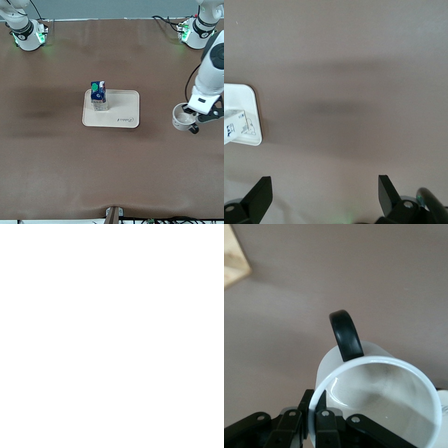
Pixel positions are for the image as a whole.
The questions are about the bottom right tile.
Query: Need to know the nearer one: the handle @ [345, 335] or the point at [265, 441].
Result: Should be the point at [265, 441].
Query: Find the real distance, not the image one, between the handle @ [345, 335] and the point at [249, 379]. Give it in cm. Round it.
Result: Close to 41 cm.
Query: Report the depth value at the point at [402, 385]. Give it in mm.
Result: About 183 mm.
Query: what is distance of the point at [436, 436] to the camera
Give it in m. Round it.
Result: 0.14 m, roughly.
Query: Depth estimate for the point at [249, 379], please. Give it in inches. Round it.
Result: It's about 18 in away.
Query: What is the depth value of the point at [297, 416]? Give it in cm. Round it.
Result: Approximately 11 cm.
